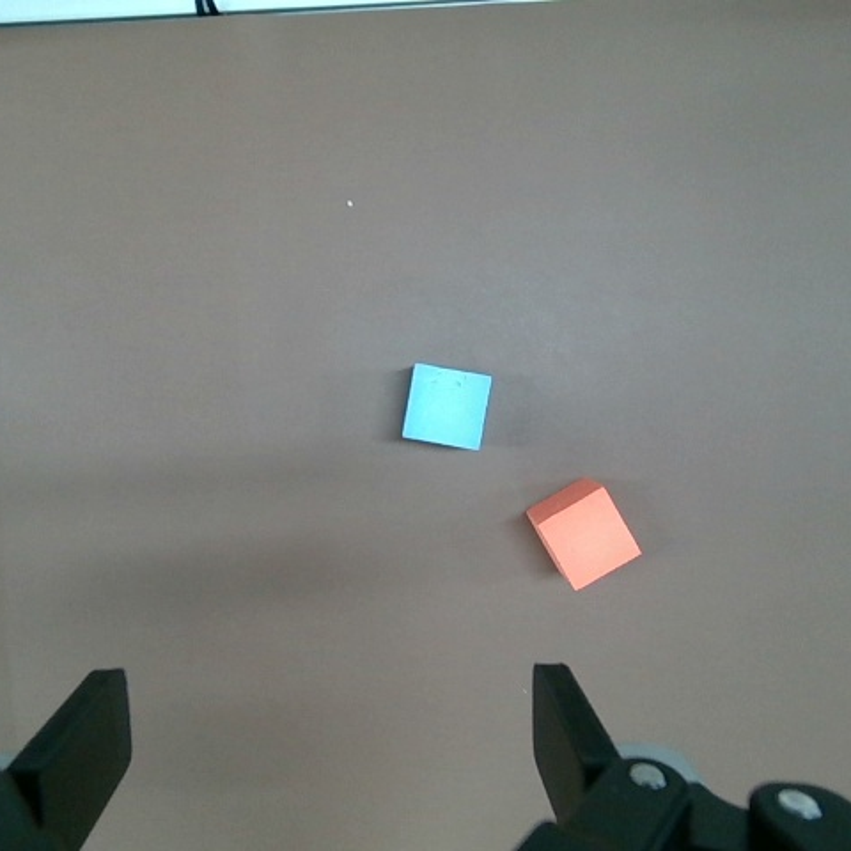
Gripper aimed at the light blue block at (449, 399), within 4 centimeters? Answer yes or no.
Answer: No.
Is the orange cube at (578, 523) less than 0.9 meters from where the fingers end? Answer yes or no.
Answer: Yes.
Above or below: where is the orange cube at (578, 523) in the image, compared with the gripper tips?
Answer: Above.
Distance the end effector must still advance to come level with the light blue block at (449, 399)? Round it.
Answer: About 15 inches.
